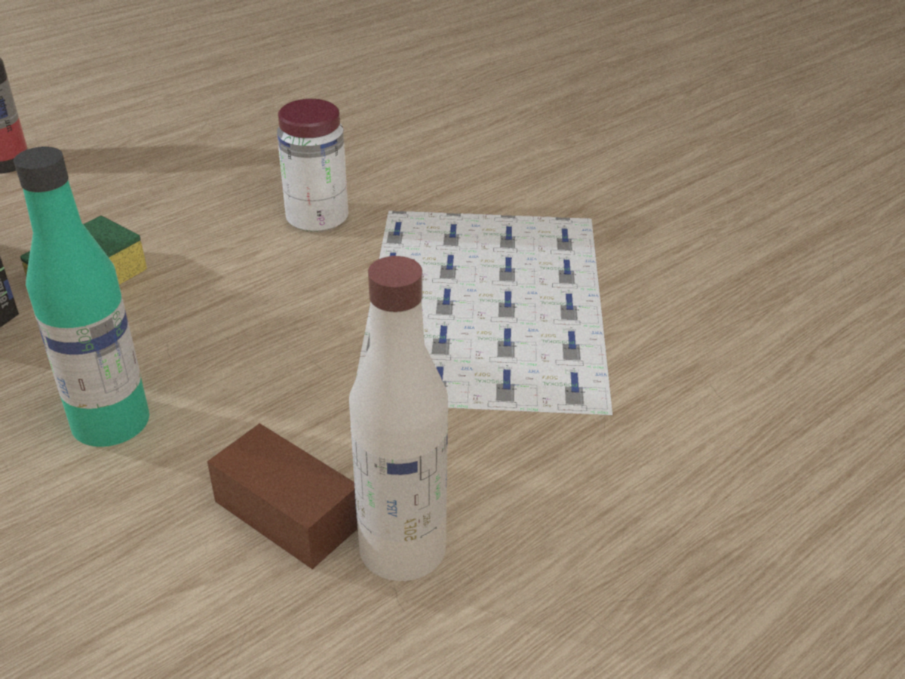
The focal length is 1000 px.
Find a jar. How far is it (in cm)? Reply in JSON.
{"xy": [312, 164], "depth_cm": 94.8}
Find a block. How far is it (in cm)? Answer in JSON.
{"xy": [285, 494], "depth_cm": 67.1}
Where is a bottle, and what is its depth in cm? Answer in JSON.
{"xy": [399, 431], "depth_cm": 58.1}
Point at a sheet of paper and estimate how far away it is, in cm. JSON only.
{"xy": [507, 309], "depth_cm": 90.5}
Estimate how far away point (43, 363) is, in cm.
83.8
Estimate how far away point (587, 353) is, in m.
0.858
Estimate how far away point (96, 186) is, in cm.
106.7
